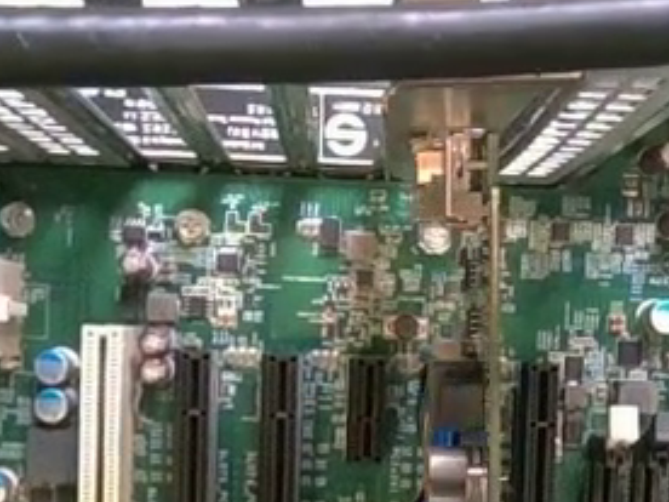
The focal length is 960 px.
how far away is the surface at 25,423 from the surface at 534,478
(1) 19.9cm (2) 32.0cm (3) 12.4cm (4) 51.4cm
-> 3
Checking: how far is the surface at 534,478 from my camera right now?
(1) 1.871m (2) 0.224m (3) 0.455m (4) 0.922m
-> 2
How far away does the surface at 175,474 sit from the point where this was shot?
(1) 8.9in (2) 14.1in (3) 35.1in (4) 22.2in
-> 1
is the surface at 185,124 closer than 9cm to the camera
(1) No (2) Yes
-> 1
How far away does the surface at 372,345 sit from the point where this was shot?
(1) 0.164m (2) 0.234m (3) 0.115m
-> 2
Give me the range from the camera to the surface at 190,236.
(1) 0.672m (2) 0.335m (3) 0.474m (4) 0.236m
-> 4
